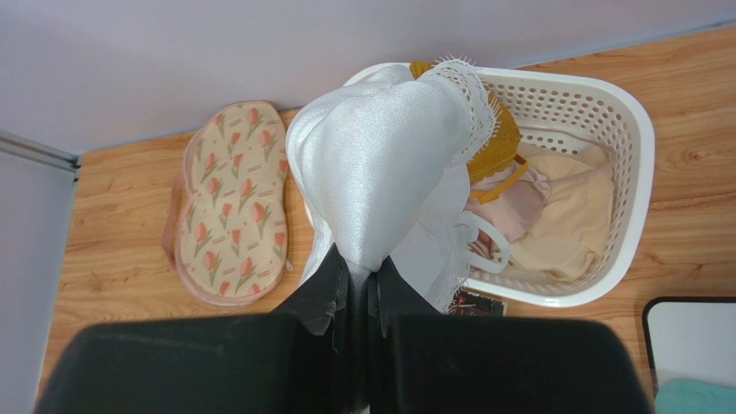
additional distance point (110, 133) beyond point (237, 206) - 13.6 cm
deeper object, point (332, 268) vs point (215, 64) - Point (215, 64)
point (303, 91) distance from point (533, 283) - 41.3 cm
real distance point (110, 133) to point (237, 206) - 34.7 cm
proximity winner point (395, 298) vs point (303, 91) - Point (395, 298)
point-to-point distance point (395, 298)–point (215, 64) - 51.7 cm
